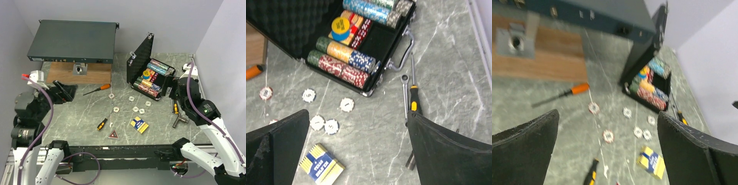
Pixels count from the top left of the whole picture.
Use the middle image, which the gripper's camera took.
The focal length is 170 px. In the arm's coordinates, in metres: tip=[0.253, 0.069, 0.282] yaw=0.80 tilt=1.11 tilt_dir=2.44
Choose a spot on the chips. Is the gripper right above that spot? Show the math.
Chips: at (331, 126)
Going straight down, the gripper lands at: (378, 125)
Gap right in the image ≈ -0.120 m
Gap up in the image ≈ -0.002 m
Image right, in the arm's axes = (cos(yaw), sin(yaw)) = (cos(0.80), sin(0.80)) = (0.697, 0.717)
Image up, in the arm's axes = (-sin(yaw), cos(yaw)) = (-0.717, 0.697)
Move = gap right * image right + gap up * image up = -0.120 * (0.697, 0.717) + (-0.002) * (-0.717, 0.697) = (-0.082, -0.087) m
New position = tip + move = (0.253, 0.069) + (-0.082, -0.087) = (0.171, -0.018) m
Distance to move = sqrt((-0.082)^2 + (-0.087)^2) = 0.120 m
Lined up (within 0.02 m)? 0.120 >= 0.02, so no
